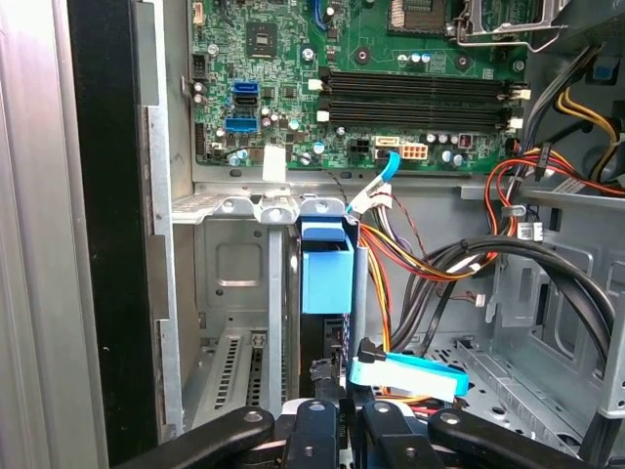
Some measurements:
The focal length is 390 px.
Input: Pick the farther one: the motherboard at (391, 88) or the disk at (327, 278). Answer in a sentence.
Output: Comparing the motherboard at (391, 88) with the disk at (327, 278), the object at greater depth is the motherboard.
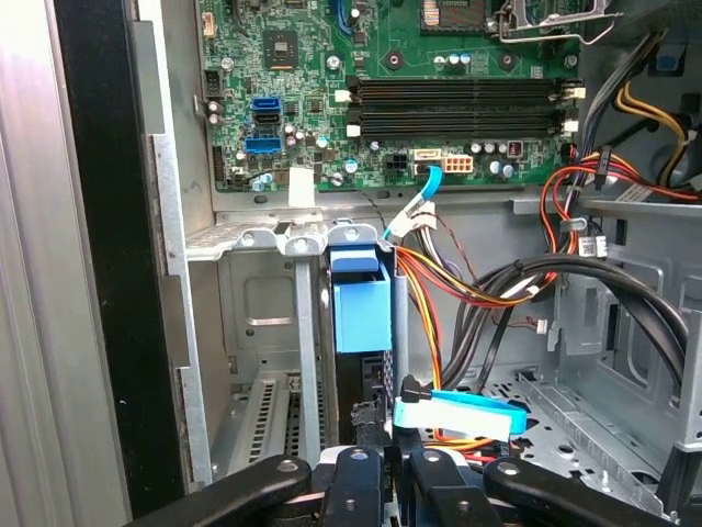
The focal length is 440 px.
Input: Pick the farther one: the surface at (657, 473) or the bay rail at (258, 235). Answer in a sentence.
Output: Comparing the surface at (657, 473) with the bay rail at (258, 235), the object at greater depth is the surface at (657, 473).
